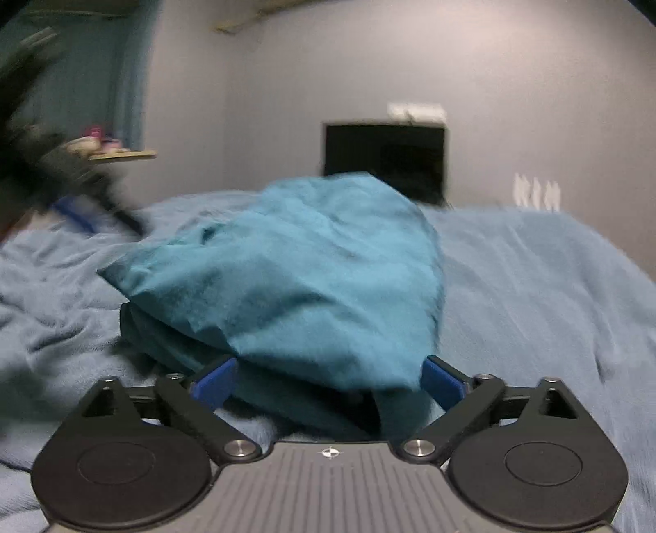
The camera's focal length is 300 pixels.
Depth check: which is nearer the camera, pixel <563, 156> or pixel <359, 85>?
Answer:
pixel <563, 156>
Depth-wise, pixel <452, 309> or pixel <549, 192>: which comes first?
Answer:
pixel <452, 309>
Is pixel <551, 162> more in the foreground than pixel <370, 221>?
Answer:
No.
